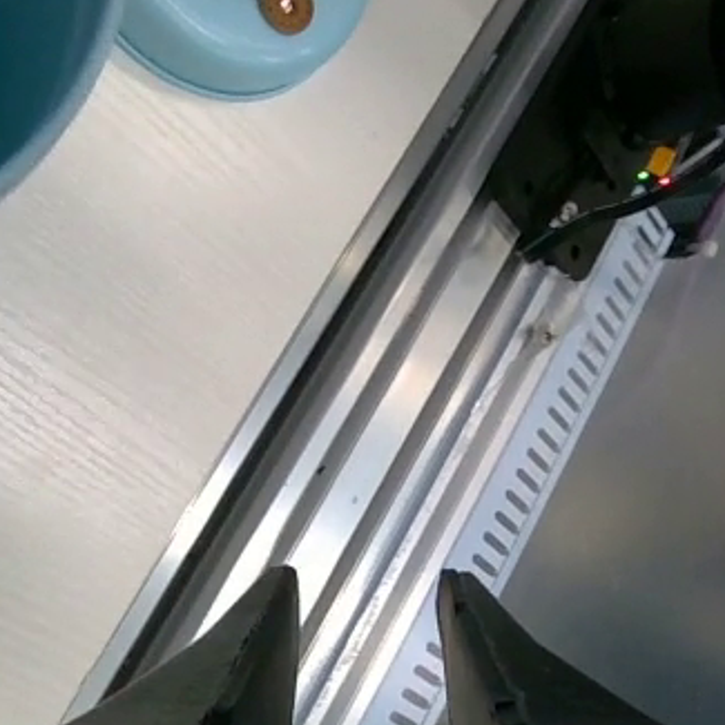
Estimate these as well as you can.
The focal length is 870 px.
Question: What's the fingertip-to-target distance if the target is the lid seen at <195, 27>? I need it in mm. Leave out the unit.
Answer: 196

